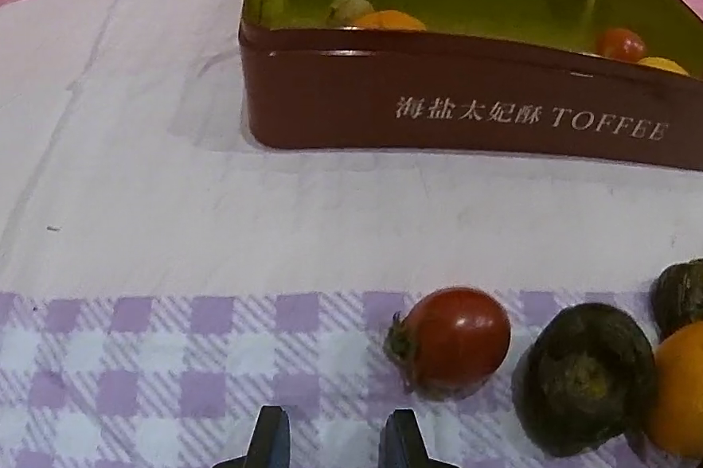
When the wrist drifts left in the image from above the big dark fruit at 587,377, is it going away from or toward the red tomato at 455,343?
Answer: Toward.
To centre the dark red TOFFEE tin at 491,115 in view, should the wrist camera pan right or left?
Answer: Right.
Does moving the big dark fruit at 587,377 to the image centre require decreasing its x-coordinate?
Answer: Yes.
